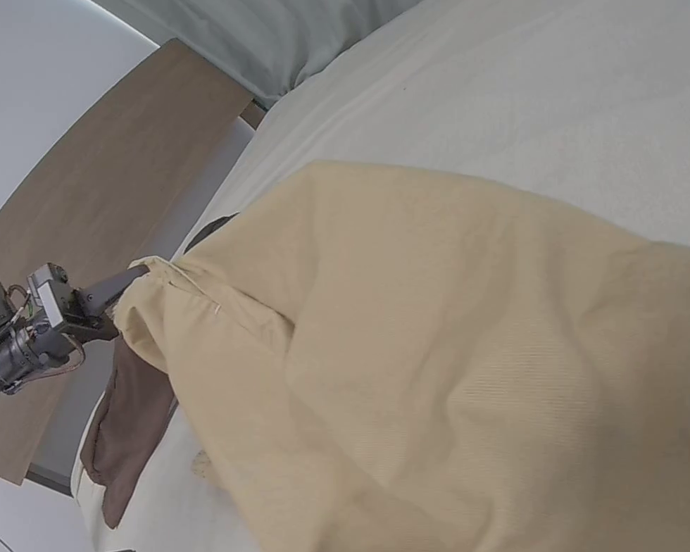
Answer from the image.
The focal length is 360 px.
Figure out whether point (106,263) or point (223,305) is nearer the camera.

Point (223,305).

Figure out whether point (356,115) or point (151,281) is nearer the camera.

Point (151,281).

Figure out whether point (210,186) or point (84,135) is nearer the camera.

Point (84,135).

Kindly provide the distance between point (167,549) and point (356,115).

0.64 meters.

What distance is point (167,549) from the camera at?

0.25 meters.

I need the actual distance from point (84,135) to point (223,305), not the on-screen one.

1.07 meters.

